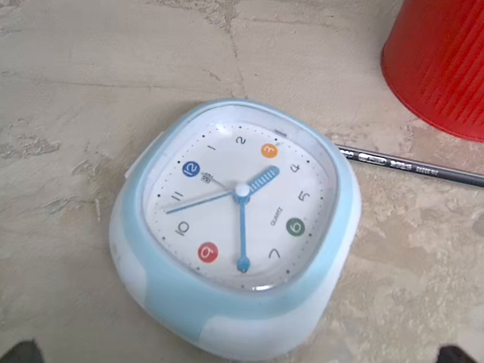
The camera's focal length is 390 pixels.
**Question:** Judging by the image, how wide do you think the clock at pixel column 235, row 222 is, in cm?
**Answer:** ~8.9 cm.

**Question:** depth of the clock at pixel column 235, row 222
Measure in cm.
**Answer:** ~15.0 cm.

